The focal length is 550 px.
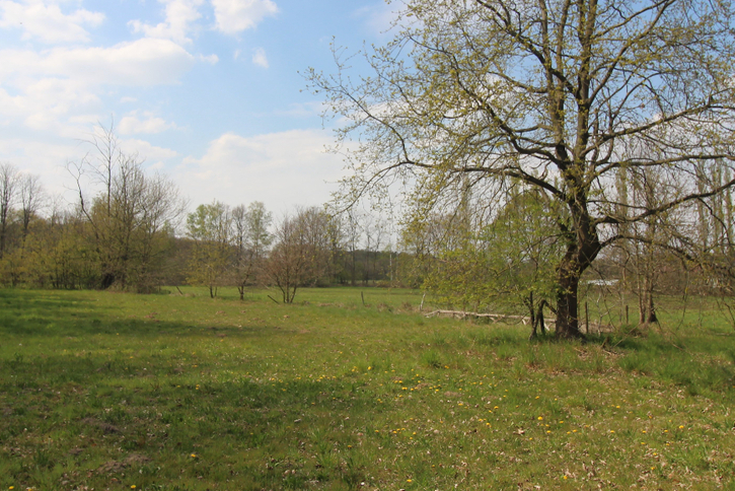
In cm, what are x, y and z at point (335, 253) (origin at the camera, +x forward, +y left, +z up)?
(5945, 364, -71)

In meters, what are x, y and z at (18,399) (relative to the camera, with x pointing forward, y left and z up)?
(9.59, 6.14, -2.68)

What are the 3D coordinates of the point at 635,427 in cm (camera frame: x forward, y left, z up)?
(873, -407, -276)

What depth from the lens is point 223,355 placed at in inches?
591

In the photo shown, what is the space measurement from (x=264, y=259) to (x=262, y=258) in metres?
1.39

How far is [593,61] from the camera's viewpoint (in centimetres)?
1241

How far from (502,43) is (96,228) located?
1728 inches

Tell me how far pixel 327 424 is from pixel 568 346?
7265 millimetres

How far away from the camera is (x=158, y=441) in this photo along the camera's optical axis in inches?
316

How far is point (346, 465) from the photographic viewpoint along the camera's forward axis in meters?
7.34

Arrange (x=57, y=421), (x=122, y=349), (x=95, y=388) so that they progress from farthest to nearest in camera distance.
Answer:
(x=122, y=349)
(x=95, y=388)
(x=57, y=421)

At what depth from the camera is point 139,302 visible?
3272 centimetres

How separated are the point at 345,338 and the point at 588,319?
8016 mm

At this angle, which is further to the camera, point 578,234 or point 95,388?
point 578,234

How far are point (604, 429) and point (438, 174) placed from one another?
679cm

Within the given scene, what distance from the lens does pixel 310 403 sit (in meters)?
10.3

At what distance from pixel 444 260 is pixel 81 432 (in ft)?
29.0

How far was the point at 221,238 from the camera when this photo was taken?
6779cm

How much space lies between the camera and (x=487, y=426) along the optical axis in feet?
29.1

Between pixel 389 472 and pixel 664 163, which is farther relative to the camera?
pixel 664 163

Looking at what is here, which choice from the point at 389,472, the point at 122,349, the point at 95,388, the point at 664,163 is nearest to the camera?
the point at 389,472

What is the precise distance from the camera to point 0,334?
15.7 m
